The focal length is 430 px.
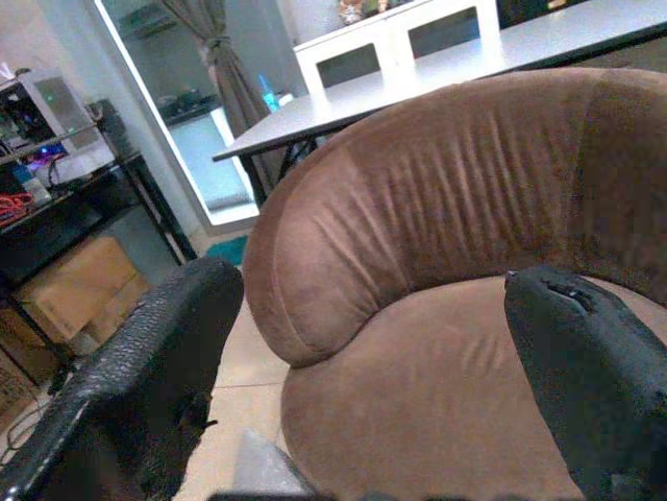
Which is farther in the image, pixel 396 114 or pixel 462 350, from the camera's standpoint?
pixel 396 114

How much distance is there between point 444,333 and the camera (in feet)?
2.445

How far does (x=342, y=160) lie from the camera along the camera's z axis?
880mm

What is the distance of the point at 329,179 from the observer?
86.3 cm

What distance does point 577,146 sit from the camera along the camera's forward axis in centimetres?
72.7

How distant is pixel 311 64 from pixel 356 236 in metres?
1.007

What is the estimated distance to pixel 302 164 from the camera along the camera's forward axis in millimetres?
908

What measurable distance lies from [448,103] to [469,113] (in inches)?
1.96

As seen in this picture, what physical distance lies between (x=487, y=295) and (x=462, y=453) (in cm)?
33.7

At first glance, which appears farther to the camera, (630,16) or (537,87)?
(630,16)

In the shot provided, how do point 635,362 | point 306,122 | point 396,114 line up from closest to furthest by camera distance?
point 635,362 < point 396,114 < point 306,122

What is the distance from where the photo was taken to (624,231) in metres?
0.682

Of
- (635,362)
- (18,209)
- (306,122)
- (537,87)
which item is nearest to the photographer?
(635,362)

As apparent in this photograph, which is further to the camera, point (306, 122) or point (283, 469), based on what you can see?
point (306, 122)

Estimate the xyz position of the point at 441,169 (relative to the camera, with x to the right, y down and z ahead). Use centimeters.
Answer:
(20.7, -15.6, 84.0)

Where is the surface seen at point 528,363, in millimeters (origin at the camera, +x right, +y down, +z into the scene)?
(41, 25, 90)

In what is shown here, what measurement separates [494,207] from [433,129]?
0.195m

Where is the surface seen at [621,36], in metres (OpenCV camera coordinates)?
(0.557, -0.415, 0.827)

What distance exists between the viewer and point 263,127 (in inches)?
50.93

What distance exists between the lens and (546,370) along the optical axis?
3.22 inches

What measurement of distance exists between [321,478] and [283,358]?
24.2 cm

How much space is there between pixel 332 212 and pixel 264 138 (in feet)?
1.399

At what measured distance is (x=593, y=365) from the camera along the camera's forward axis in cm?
6.7
